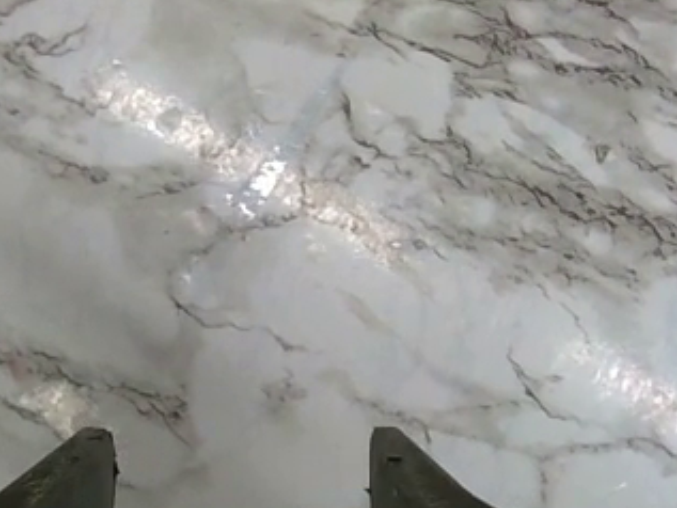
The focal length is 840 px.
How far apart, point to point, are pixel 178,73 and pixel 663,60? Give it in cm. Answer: Approx. 17.5 cm.
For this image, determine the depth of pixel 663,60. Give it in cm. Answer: Approx. 30.7 cm.
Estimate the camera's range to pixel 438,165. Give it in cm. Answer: Approx. 31.0 cm.
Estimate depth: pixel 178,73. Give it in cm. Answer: Approx. 32.5 cm.
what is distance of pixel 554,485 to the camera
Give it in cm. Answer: Approx. 28.9 cm.
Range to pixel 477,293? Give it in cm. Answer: Approx. 30.1 cm.
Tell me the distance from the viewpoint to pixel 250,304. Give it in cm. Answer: Approx. 30.9 cm.
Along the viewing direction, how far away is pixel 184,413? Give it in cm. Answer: Approx. 30.6 cm.
